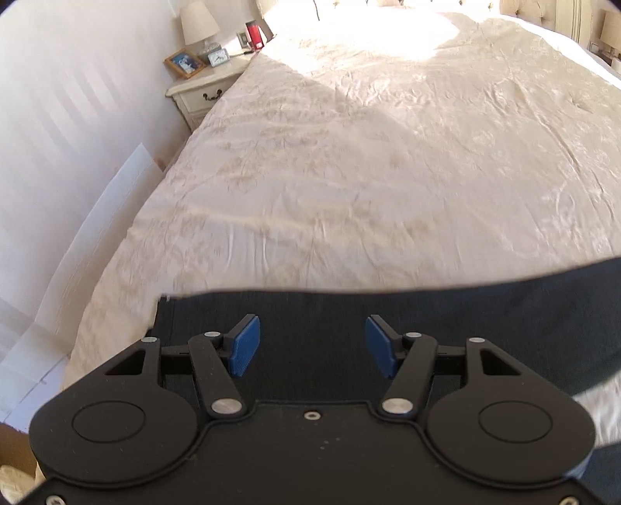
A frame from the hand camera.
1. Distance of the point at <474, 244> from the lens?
Roughly 13.6 inches.
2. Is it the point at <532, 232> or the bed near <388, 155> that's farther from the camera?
The bed near <388, 155> is the farther one.
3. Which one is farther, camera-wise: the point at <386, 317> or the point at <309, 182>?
The point at <309, 182>, I'd say.
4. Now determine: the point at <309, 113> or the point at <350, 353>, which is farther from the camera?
Looks like the point at <309, 113>.
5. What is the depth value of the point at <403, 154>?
About 18.5 inches.
